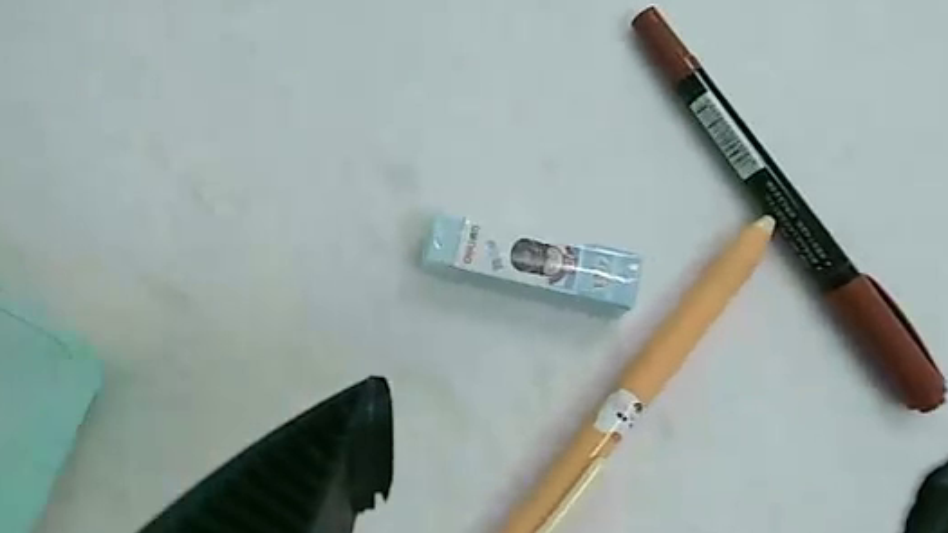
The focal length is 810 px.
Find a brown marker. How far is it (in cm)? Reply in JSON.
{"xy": [784, 199], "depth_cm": 21.7}
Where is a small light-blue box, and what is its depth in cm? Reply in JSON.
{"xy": [531, 261], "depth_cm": 20.8}
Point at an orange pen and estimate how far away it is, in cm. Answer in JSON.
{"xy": [622, 420], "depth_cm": 20.9}
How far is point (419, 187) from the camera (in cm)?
22.5
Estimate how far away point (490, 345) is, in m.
0.22
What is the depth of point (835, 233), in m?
0.22
